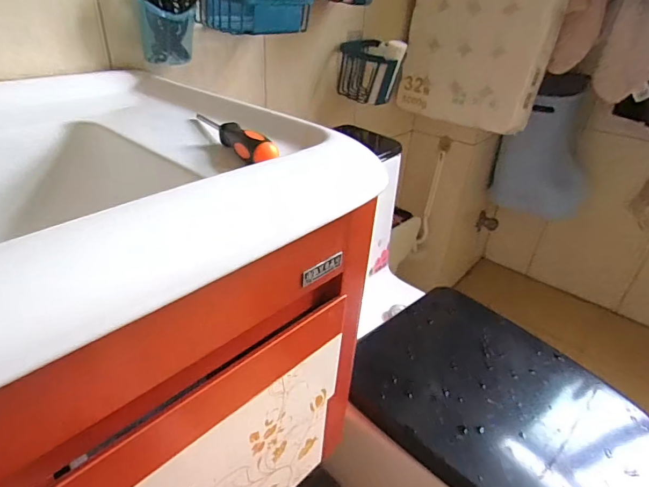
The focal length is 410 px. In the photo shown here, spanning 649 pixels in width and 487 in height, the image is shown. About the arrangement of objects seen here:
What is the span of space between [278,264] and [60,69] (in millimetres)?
466

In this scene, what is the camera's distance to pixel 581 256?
1.731 m

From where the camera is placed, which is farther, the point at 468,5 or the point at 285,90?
the point at 468,5

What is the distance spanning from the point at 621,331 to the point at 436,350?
4.349ft

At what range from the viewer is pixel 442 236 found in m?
1.445

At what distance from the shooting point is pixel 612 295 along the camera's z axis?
1.779 meters

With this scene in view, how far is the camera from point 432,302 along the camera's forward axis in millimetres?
824

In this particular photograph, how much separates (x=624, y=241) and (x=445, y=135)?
80.6 cm

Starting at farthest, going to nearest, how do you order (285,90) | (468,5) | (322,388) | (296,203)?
(468,5)
(285,90)
(322,388)
(296,203)

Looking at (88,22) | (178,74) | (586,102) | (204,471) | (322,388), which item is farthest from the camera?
(586,102)

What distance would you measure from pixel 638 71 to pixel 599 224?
716mm

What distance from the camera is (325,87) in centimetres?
96.2

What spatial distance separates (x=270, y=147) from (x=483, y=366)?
561 millimetres

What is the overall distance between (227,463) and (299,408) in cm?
9.5

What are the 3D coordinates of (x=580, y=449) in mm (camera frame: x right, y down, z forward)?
(356, 290, 618)

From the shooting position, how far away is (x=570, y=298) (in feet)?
5.835

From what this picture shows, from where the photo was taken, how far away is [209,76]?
706 mm

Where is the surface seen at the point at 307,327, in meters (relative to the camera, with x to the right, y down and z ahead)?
(-0.017, 0.079, 0.388)

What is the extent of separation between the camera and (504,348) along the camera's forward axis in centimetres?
75.7

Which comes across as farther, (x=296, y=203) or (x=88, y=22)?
(x=88, y=22)

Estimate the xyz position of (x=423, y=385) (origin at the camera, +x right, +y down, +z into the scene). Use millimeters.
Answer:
(154, 225, 669)

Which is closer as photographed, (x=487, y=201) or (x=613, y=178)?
(x=613, y=178)

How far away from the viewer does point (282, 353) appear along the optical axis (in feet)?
1.229
